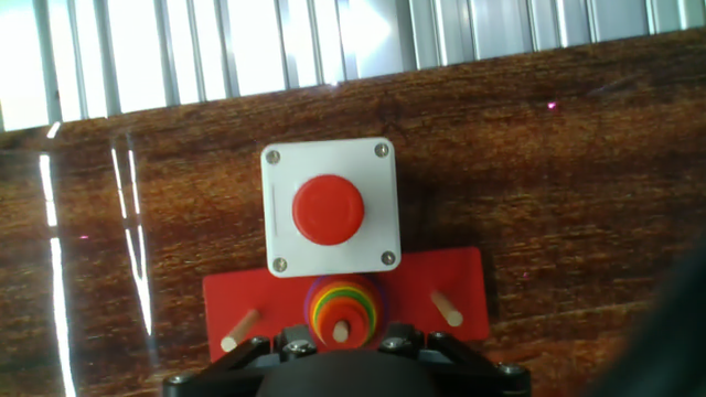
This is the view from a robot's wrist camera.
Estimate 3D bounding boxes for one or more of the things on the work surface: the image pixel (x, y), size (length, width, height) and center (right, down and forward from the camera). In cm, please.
- white box red button: [331, 207], [7.0, 7.0, 9.9], [-1.1, 0.5, 28.4] cm

